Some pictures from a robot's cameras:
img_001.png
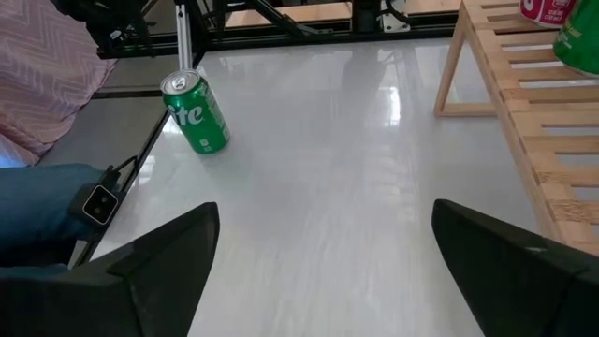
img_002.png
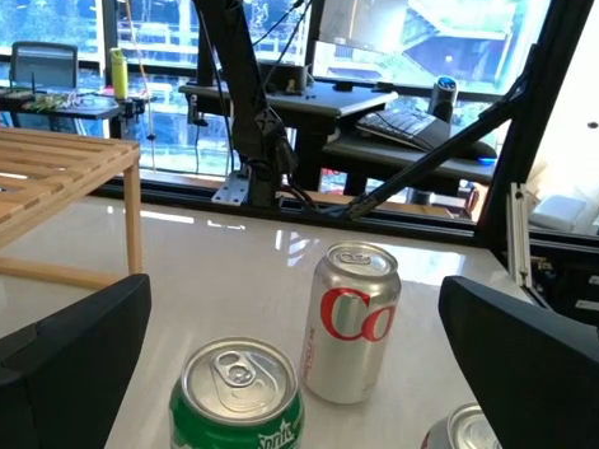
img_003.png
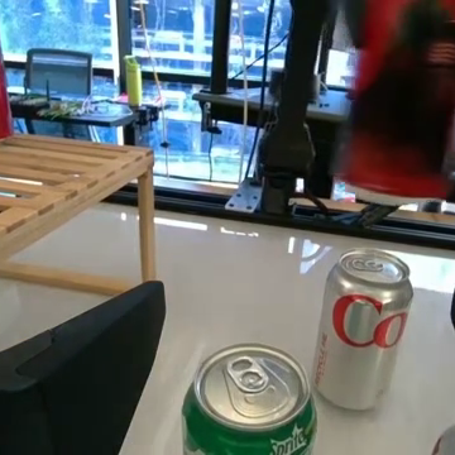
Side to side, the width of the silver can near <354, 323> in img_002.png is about 6 centimeters.
